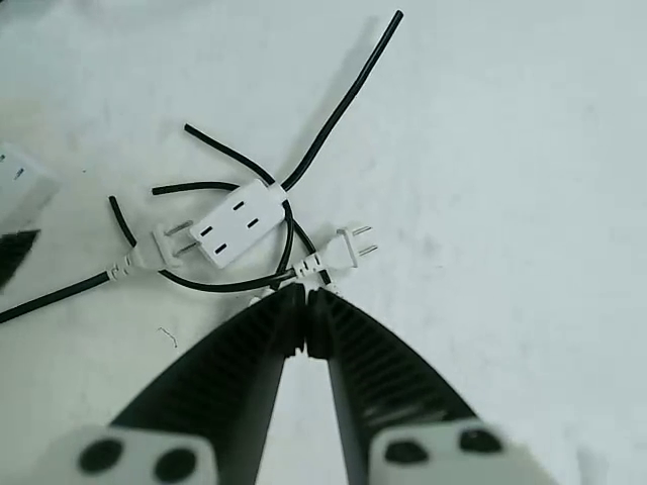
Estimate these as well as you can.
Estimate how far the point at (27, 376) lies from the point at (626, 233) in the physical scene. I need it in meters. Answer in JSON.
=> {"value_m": 0.359}
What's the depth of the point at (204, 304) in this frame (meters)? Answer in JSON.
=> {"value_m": 0.252}
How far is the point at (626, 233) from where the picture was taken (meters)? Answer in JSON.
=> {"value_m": 0.295}
